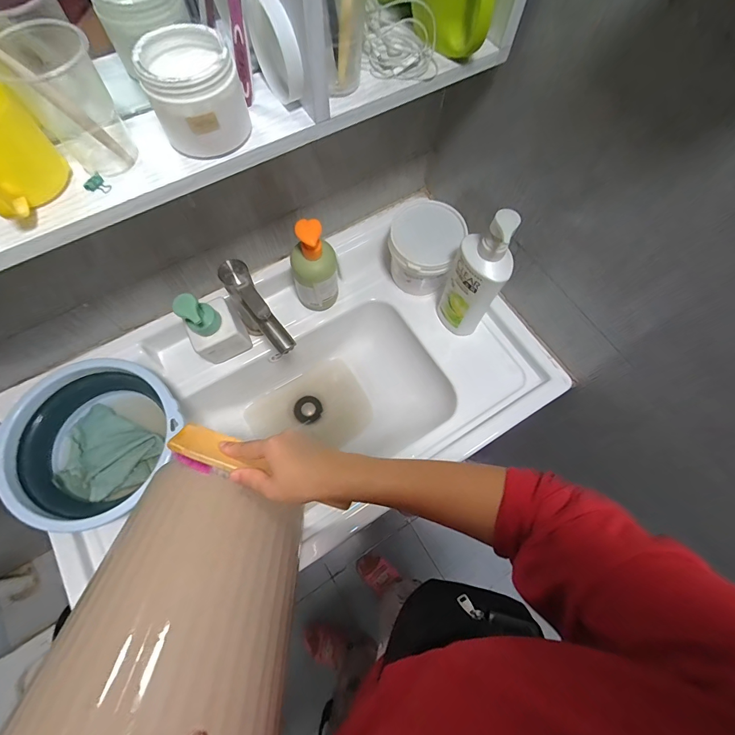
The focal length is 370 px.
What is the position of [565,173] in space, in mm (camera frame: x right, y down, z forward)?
(264, -259, 498)

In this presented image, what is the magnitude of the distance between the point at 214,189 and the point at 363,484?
1.560 ft

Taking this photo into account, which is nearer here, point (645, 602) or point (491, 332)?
point (645, 602)

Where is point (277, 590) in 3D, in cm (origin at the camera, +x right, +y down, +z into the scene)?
(-9.2, 22.8, 38.2)

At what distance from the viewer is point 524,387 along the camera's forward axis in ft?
2.129

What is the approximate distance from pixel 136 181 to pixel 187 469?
0.291m

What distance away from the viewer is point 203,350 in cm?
59.4

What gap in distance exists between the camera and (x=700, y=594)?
0.712ft

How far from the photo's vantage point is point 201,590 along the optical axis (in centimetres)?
33.1

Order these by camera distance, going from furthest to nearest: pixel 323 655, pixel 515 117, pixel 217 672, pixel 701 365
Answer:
pixel 323 655 > pixel 515 117 > pixel 701 365 > pixel 217 672

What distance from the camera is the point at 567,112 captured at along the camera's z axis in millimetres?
454

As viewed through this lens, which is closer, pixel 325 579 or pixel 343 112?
pixel 343 112

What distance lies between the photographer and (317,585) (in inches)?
45.58

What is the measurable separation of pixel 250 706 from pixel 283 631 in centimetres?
6.7

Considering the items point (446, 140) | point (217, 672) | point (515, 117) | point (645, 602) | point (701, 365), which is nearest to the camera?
point (645, 602)

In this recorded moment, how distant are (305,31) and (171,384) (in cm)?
53.4

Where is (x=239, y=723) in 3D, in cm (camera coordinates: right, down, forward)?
(-10.1, 28.1, 29.4)

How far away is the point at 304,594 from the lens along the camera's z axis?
1124 millimetres

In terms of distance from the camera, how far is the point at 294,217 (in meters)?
0.624

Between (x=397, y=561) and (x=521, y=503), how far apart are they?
1026 mm

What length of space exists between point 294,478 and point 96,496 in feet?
1.293

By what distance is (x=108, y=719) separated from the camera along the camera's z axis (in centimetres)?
26.3

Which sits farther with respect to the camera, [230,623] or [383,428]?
[383,428]
